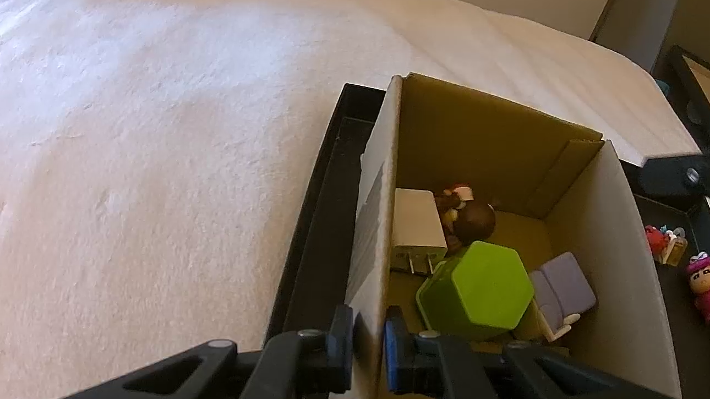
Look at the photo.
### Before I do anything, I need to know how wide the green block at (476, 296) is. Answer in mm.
67 millimeters

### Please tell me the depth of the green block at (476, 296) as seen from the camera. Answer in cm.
20.9 centimeters

